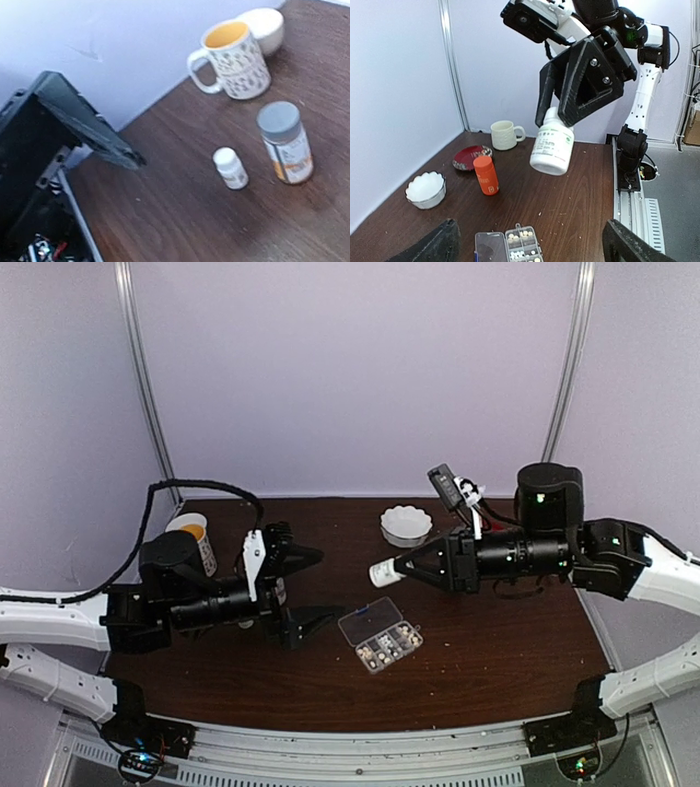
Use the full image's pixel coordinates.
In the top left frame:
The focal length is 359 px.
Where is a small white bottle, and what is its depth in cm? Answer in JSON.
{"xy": [229, 167], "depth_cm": 47.5}
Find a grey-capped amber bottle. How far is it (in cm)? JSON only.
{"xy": [285, 141], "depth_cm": 39.8}
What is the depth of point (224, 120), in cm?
60.7
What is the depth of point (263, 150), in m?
0.522
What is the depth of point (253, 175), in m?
0.503
